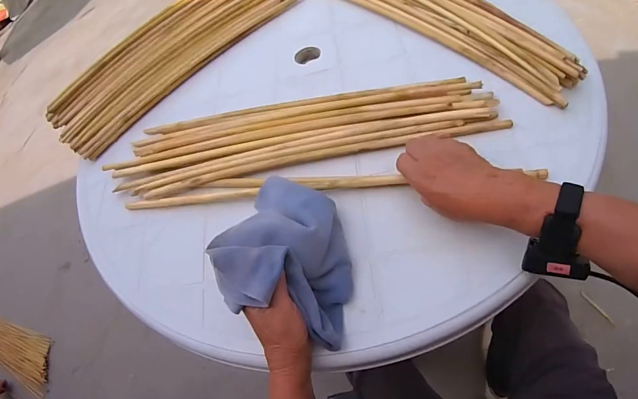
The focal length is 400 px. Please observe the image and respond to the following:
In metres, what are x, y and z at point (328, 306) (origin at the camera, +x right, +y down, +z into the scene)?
(0.010, 0.110, 0.407)

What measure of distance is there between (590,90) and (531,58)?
0.10m

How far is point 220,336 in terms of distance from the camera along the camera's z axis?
442mm

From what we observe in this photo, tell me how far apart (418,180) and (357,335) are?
0.17 meters

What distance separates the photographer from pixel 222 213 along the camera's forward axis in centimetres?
49.8

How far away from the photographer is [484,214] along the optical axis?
357 millimetres

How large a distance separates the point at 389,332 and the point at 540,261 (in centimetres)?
17.0

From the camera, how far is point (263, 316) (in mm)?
362

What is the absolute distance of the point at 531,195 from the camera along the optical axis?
32.9 cm

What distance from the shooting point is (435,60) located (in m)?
0.54

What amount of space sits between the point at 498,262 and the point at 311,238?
200 millimetres

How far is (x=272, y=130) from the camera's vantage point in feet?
1.72

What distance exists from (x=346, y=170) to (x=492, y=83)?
238 millimetres

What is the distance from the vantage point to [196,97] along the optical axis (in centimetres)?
62.9

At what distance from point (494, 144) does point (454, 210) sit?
0.13 m

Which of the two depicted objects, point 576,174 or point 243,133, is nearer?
point 576,174

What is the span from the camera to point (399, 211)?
1.480 feet

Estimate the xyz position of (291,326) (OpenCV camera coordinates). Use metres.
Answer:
(-0.026, 0.117, 0.359)

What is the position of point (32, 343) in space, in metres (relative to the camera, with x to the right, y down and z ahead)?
(-1.245, 0.589, 1.329)
